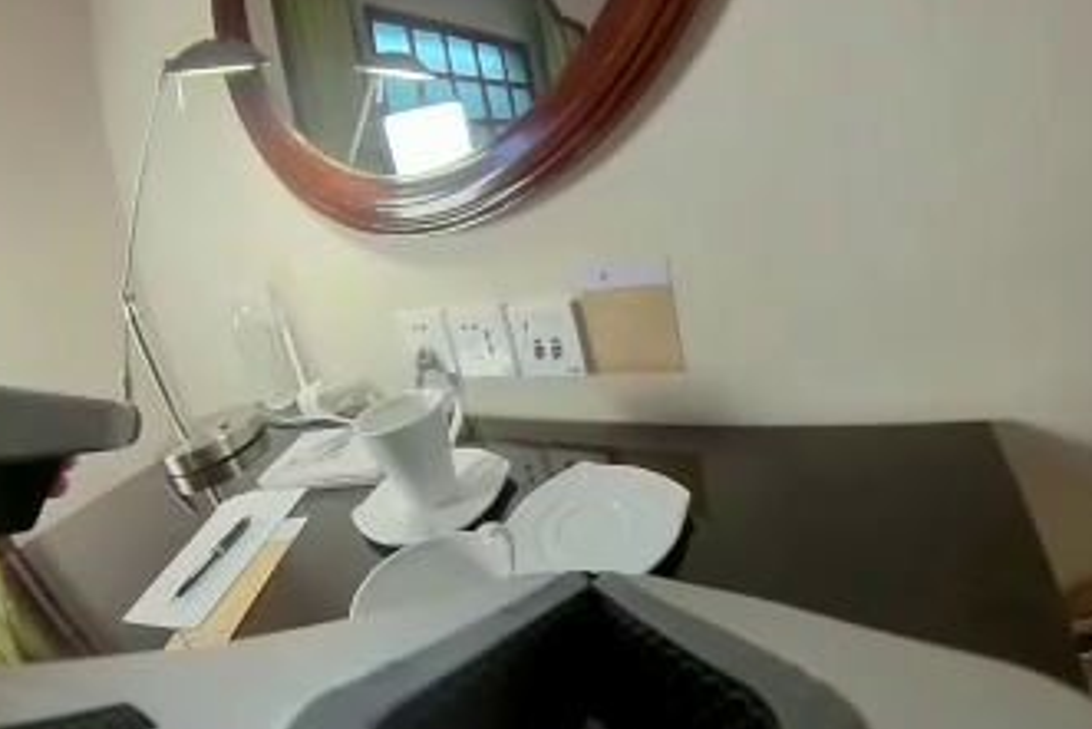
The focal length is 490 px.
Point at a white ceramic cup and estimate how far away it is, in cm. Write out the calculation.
Pixel: (407, 427)
Opposite edges: (367, 448), (450, 448)
Apparent size = 450 − 367 = 83 px
True size ≈ 7.0 cm
Distance from the camera = focal length × true size ÷ apparent size = 490 × 7.0 ÷ 83 = 41.3 cm
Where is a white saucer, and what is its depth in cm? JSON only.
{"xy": [598, 516], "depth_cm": 37.9}
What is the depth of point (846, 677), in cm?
6.5
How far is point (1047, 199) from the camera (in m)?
0.30
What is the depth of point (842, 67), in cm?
34.6
